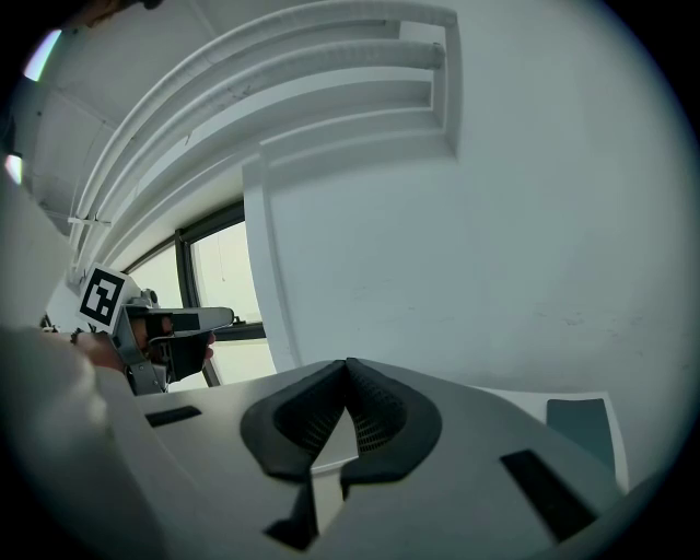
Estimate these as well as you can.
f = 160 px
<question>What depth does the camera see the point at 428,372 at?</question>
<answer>65 centimetres or so.</answer>
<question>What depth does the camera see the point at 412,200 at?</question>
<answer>65 centimetres or so.</answer>
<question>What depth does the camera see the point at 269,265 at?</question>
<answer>66 centimetres or so.</answer>
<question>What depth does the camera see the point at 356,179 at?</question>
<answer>66 centimetres or so.</answer>
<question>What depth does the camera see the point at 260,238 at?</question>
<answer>66 centimetres or so.</answer>
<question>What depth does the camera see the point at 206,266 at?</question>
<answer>103 centimetres or so.</answer>
